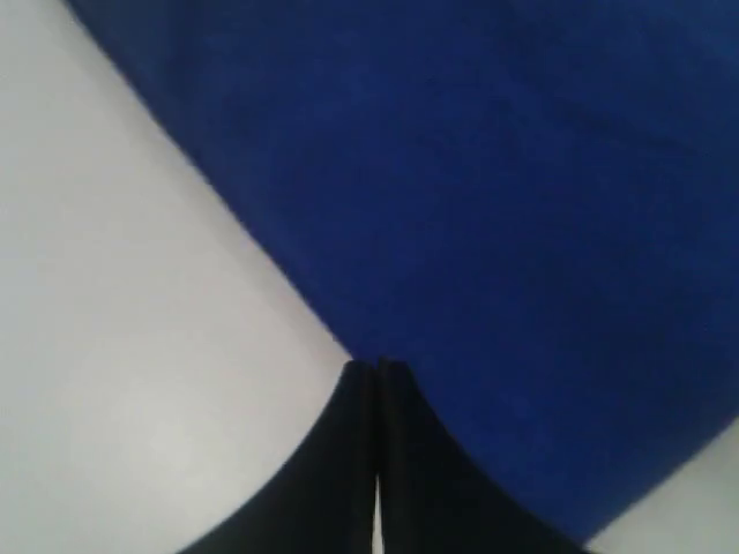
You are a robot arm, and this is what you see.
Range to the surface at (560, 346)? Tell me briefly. About 0.208 metres.
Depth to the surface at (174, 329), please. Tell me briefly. The camera is 0.220 metres from the surface at (174, 329).
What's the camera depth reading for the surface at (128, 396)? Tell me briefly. 0.219 metres or so.
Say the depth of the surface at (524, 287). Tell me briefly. About 0.210 metres from the camera.
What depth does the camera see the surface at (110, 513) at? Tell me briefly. It's 0.215 metres away.
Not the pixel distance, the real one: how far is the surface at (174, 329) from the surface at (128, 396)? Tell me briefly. Around 0.030 metres.
